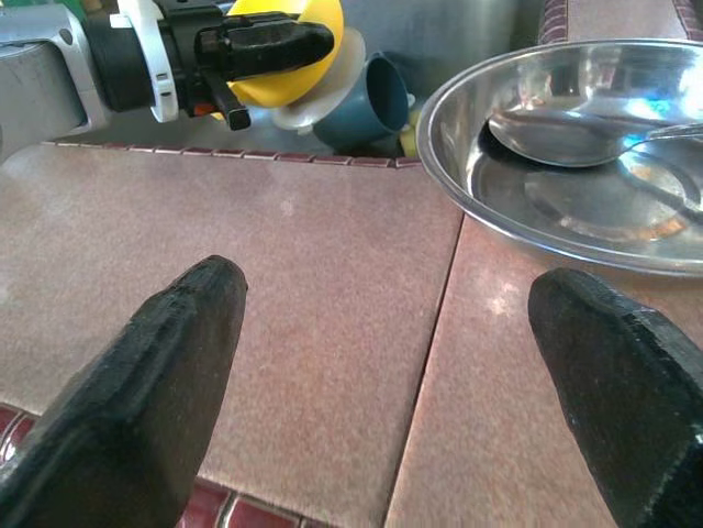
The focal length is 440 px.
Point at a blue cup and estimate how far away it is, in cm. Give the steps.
Pixel: (371, 114)
Edge pixels: (339, 149), (400, 75)
Apparent size = √((400 - 339)² + (149 - 75)²) = 96 px
Physical size ≈ 10.2 cm
Distance from the camera = focal length × physical size / apparent size = 440 × 10.2 / 96 = 46.8 cm
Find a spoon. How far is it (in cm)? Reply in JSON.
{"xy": [560, 138], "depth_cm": 19.5}
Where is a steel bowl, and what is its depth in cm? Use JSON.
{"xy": [628, 213], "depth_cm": 16.9}
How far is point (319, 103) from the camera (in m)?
0.301
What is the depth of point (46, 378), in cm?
15.6
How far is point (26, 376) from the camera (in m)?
0.158
